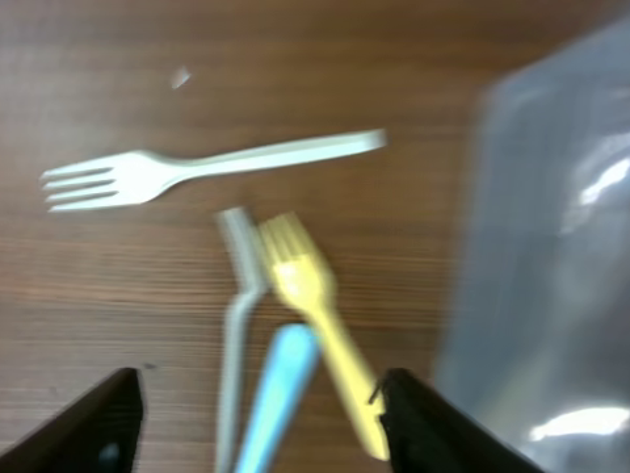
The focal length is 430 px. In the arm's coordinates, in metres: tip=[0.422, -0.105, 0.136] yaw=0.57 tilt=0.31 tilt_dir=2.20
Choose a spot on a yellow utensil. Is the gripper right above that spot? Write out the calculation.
Yellow utensil: at (294, 262)
Spot straight below the gripper: (271, 261)
Error right in the picture: about 0.013 m
Error up in the picture: about 0.000 m
Picture right, in the arm's axes = (cos(yaw), sin(yaw)) = (cos(0.57), sin(0.57)) = (0.842, 0.540)
Picture up, in the arm's axes = (-sin(yaw), cos(yaw)) = (-0.540, 0.842)
Move = error right * picture right + error up * picture up = 0.013 * (0.842, 0.540) + 0.000 * (-0.540, 0.842) = (0.011, 0.007) m
Goal = tip + move = (0.422, -0.105) + (0.011, 0.007) = (0.433, -0.098) m
Length of the move = sqrt(0.011^2 + 0.007^2) = 0.013 m
Lined up (within 0.02 m)? 0.013 < 0.02, so yes
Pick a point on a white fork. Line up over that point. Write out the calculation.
White fork: at (125, 179)
Spot straight below the gripper: (271, 261)
Error right in the picture: about -0.080 m
Error up in the picture: about 0.044 m
Picture right, in the arm's axes = (cos(yaw), sin(yaw)) = (cos(0.57), sin(0.57)) = (0.842, 0.540)
Picture up, in the arm's axes = (-sin(yaw), cos(yaw)) = (-0.540, 0.842)
Move = error right * picture right + error up * picture up = -0.080 * (0.842, 0.540) + 0.044 * (-0.540, 0.842) = (-0.091, -0.006) m
Goal = tip + move = (0.422, -0.105) + (-0.091, -0.006) = (0.331, -0.111) m
Length of the move = sqrt((-0.091)^2 + (-0.006)^2) = 0.091 m
Already lined up (within 0.02 m)? 0.091 >= 0.02, so no
